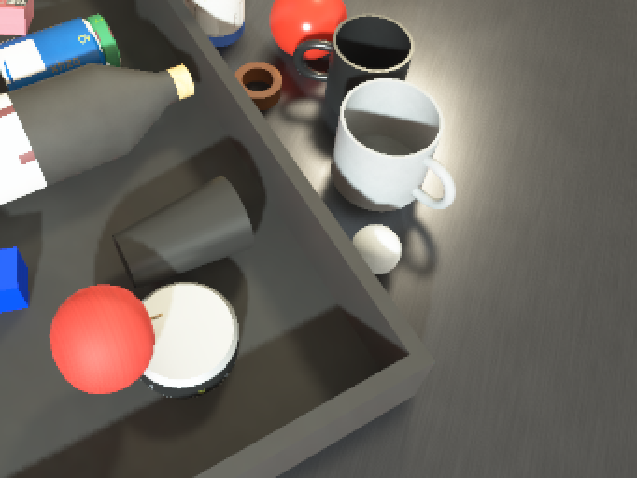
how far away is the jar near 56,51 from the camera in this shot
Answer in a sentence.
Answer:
The range from the camera to the jar near 56,51 is 64.2 centimetres.
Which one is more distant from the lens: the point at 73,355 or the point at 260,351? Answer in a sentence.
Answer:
In this photo, of the point at 73,355 and the point at 260,351, the more distant one is the point at 260,351.
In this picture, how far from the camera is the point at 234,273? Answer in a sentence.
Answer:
The z-distance from the camera to the point at 234,273 is 61.4 centimetres.
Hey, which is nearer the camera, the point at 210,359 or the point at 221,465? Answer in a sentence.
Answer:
Between the point at 210,359 and the point at 221,465, the one more in the foreground is the point at 221,465.
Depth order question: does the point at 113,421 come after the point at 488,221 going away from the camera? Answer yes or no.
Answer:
no
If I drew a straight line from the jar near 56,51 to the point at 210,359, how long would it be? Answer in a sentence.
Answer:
The estimated distance from the point at 210,359 to the jar near 56,51 is 32.7 centimetres.
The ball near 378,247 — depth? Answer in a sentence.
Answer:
The ball near 378,247 appears at a camera distance of 59.6 centimetres.
